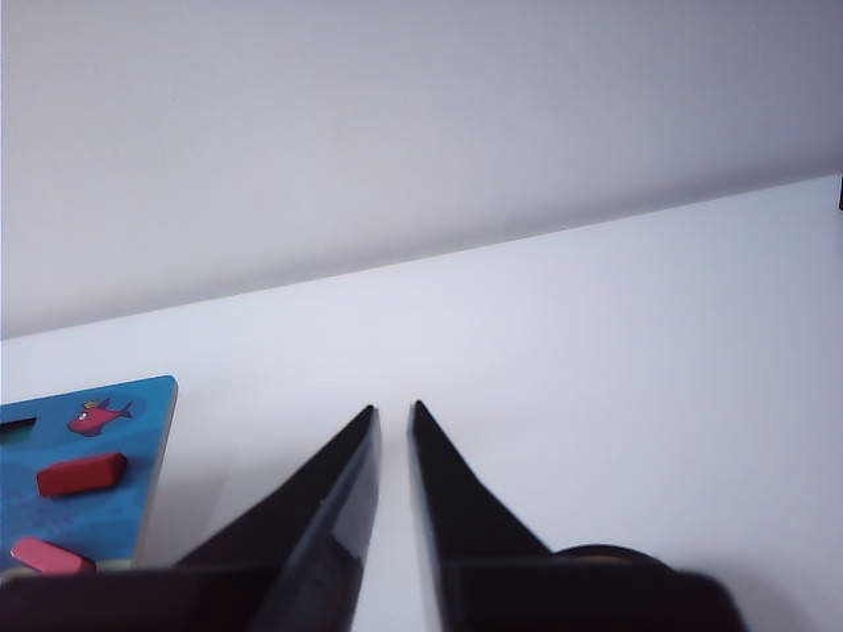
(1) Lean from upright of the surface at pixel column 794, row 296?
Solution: Roughly 90 degrees
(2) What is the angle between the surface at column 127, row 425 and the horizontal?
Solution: Roughly 18 degrees
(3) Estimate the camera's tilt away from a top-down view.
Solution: Roughly 63 degrees
